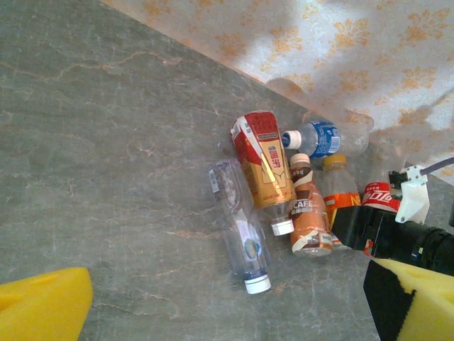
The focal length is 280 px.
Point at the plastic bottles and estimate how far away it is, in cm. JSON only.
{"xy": [262, 167], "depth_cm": 39.4}
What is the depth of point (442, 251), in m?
0.30
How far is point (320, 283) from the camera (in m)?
0.44
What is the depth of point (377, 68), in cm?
45.1
